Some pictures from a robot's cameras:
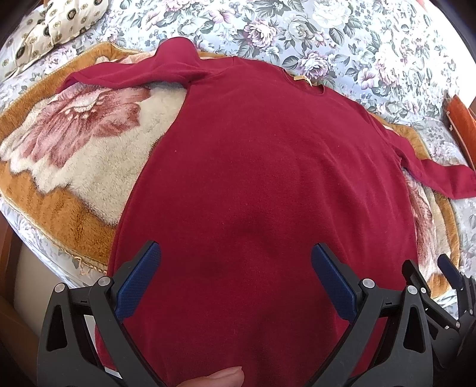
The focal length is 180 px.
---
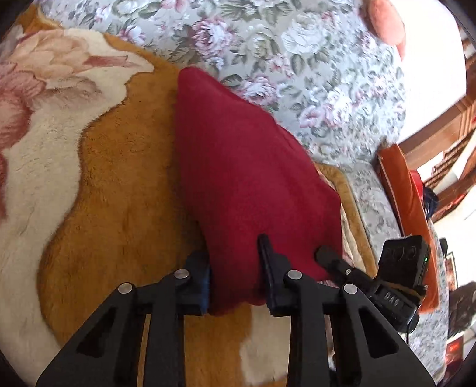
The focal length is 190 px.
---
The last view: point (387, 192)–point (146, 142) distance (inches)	29
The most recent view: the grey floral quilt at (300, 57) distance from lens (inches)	13
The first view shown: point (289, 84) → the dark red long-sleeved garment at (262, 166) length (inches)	10
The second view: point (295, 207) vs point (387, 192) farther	point (387, 192)
